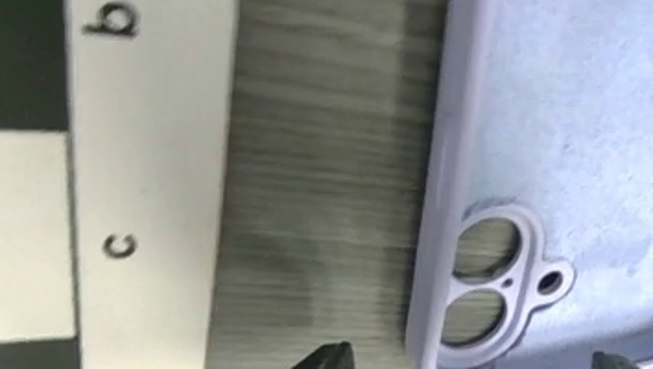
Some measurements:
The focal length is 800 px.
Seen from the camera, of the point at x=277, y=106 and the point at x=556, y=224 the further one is the point at x=556, y=224.
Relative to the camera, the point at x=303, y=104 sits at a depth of 13.7cm.
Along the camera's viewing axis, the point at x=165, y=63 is 12.7cm out.
